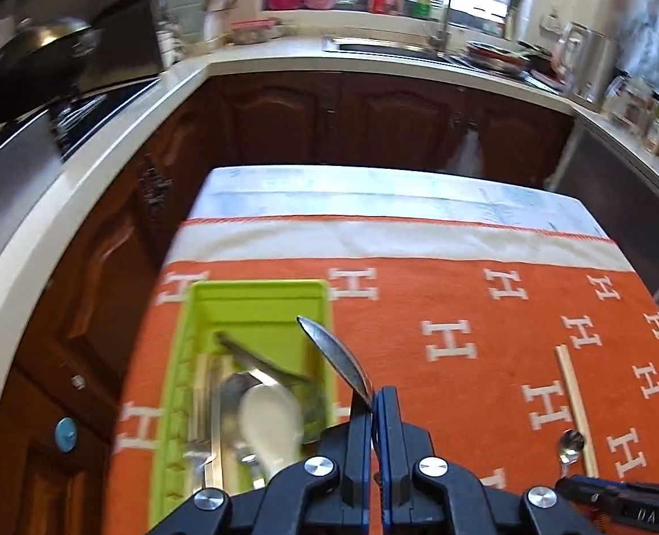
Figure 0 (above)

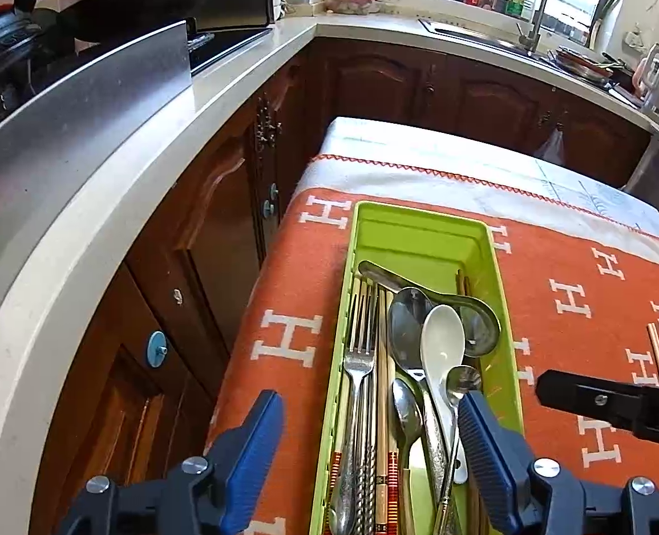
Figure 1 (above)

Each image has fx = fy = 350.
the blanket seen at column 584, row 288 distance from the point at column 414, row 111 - 0.769 meters
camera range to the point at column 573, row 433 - 0.201 meters
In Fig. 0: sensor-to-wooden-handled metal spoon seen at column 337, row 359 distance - 0.113 meters
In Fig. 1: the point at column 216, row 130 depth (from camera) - 0.354 meters
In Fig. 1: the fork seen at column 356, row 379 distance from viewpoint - 0.226 meters
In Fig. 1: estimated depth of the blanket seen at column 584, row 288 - 0.305 meters
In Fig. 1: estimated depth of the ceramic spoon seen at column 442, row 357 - 0.228 meters
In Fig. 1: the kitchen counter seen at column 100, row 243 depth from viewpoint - 0.195 meters
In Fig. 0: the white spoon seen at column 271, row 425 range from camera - 0.222 meters
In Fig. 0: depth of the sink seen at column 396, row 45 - 1.123 meters
